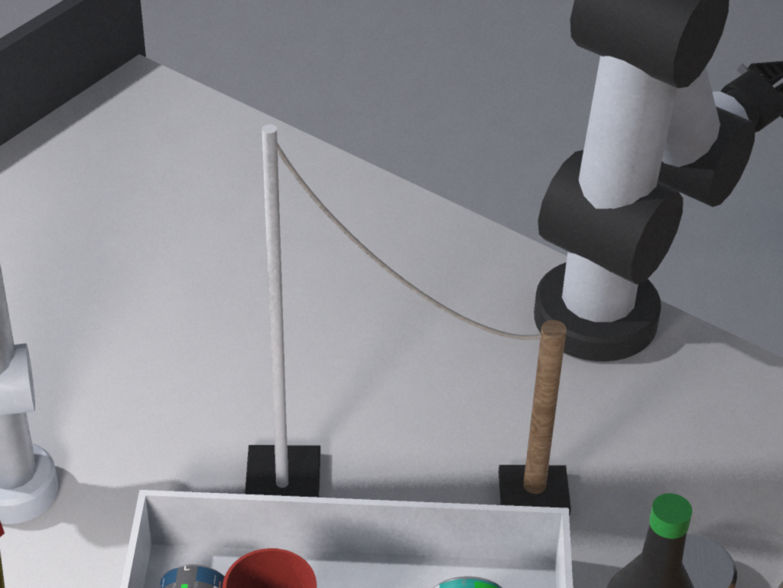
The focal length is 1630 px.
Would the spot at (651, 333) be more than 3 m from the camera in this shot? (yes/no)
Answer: No
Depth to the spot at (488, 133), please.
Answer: It's 3.46 m away.
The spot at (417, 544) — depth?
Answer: The camera is 1.55 m from the spot at (417, 544).
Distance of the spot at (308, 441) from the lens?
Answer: Estimated at 1.67 m.
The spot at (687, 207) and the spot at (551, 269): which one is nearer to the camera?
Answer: The spot at (551, 269) sits closer.
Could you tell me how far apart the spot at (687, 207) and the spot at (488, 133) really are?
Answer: Roughly 0.46 m in a straight line.
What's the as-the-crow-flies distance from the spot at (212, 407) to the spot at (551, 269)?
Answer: approx 0.41 m
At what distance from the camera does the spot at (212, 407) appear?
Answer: Around 1.70 m.
